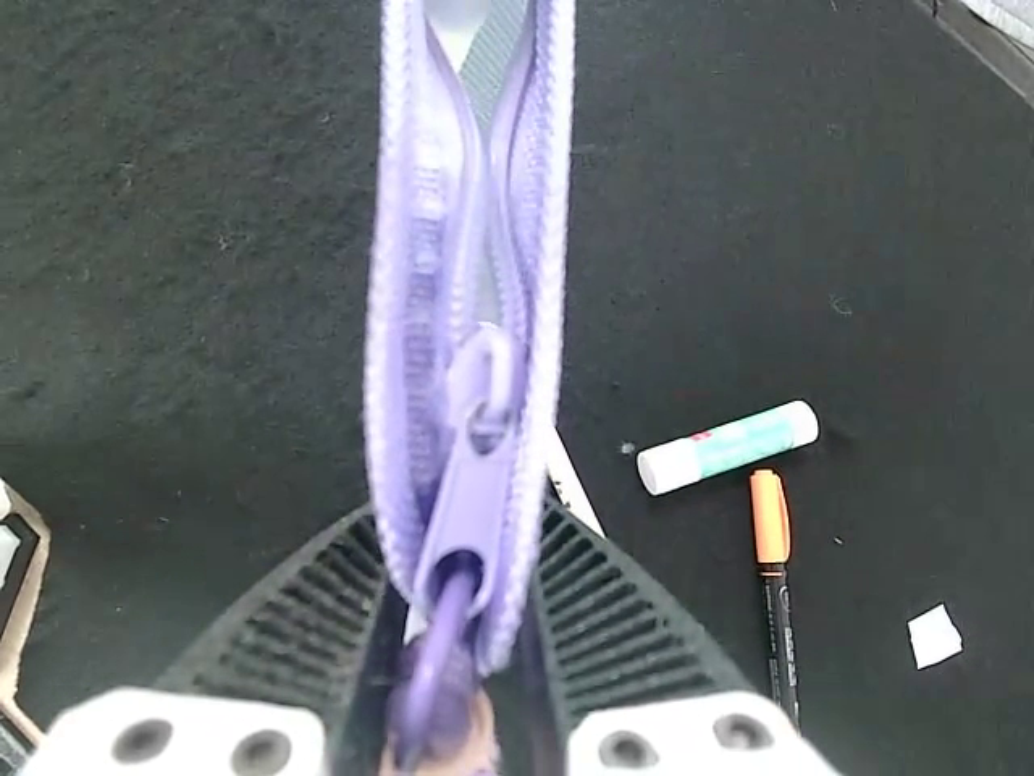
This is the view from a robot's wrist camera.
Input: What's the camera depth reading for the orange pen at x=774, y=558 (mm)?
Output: Around 320 millimetres
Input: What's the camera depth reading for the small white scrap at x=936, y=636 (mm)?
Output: Around 329 millimetres
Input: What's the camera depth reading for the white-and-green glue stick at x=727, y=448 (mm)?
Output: Around 322 millimetres
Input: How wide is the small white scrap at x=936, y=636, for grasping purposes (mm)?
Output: Around 23 millimetres
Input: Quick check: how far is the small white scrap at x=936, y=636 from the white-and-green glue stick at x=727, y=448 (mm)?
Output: Around 128 millimetres
